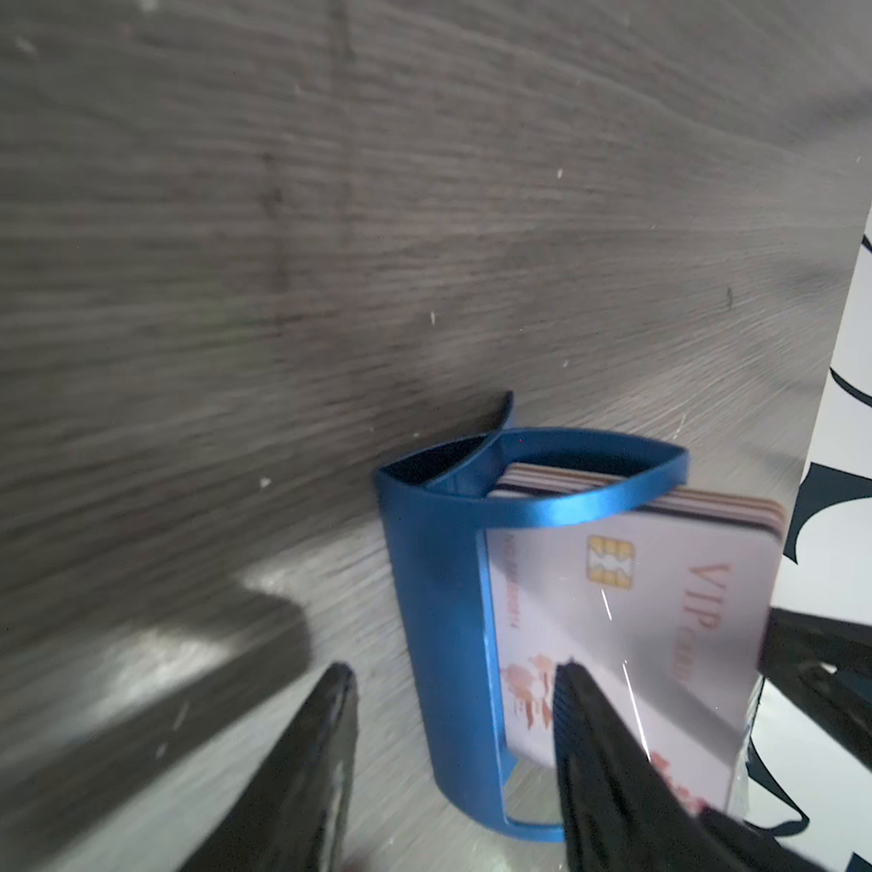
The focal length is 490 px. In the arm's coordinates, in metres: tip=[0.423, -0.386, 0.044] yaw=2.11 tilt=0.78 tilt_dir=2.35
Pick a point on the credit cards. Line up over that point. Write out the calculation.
Credit cards: at (635, 604)
Going straight down, the gripper lands at: (367, 638)
Error right in the image: about 0.033 m
Error up in the image: about 0.015 m
Image right, in the arm's axes = (cos(yaw), sin(yaw)) = (cos(2.11), sin(2.11)) = (-0.513, 0.858)
Image up, in the arm's axes = (-sin(yaw), cos(yaw)) = (-0.858, -0.513)
Move = error right * image right + error up * image up = 0.033 * (-0.513, 0.858) + 0.015 * (-0.858, -0.513) = (-0.030, 0.021) m
New position = tip + move = (0.423, -0.386) + (-0.030, 0.021) = (0.393, -0.365) m
Distance to move = sqrt((-0.030)^2 + 0.021^2) = 0.037 m
Lined up before the move (within 0.02 m)? 0.037 >= 0.02, so no
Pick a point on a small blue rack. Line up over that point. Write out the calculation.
Small blue rack: at (438, 641)
Going straight down, the gripper lands at: (367, 638)
Error right in the image: about 0.010 m
Error up in the image: about 0.001 m
Image right, in the arm's axes = (cos(yaw), sin(yaw)) = (cos(2.11), sin(2.11)) = (-0.513, 0.858)
Image up, in the arm's axes = (-sin(yaw), cos(yaw)) = (-0.858, -0.513)
Move = error right * image right + error up * image up = 0.010 * (-0.513, 0.858) + 0.001 * (-0.858, -0.513) = (-0.006, 0.008) m
New position = tip + move = (0.423, -0.386) + (-0.006, 0.008) = (0.417, -0.378) m
Distance to move = sqrt((-0.006)^2 + 0.008^2) = 0.010 m
Lined up before the move (within 0.02 m)? 0.010 < 0.02, so yes
